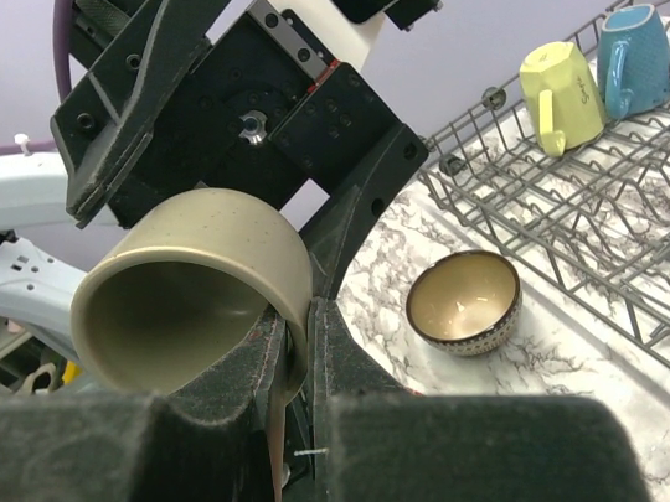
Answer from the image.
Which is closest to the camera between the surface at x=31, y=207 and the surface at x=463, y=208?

surface at x=31, y=207

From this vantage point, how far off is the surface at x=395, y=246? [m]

0.666

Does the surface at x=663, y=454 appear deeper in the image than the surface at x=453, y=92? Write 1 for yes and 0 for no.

0

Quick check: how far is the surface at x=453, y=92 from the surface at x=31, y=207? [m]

0.605

